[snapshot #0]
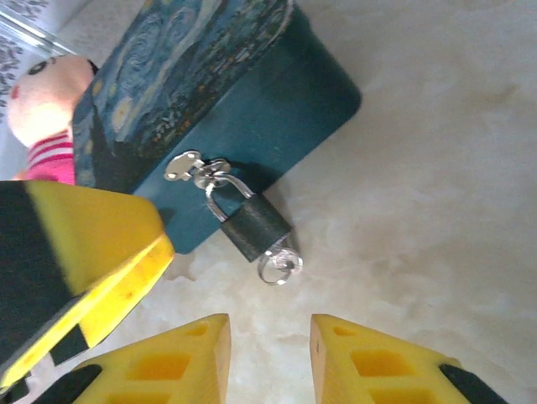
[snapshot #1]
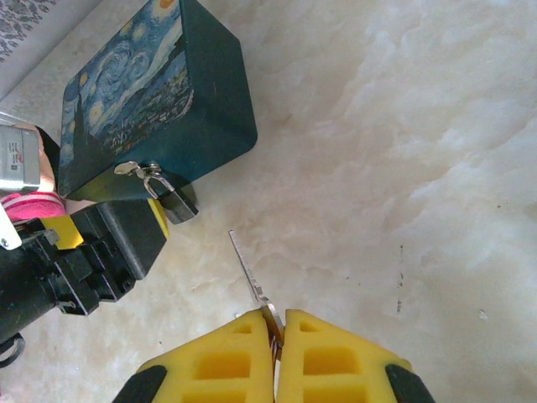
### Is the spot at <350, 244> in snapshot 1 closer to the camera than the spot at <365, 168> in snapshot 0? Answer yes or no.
No

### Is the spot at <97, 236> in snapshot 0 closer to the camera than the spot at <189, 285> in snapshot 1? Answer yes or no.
Yes

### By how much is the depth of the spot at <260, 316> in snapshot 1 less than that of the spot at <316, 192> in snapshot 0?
0.103 m

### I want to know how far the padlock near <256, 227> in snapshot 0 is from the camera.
About 0.165 m

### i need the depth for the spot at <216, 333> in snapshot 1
About 0.078 m

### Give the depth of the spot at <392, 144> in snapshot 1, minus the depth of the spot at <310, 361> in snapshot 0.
0.038 m

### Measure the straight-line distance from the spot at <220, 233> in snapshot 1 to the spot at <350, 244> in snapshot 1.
About 0.111 m

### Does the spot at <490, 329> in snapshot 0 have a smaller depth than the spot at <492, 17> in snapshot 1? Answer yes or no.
Yes

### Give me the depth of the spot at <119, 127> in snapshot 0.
About 0.196 m

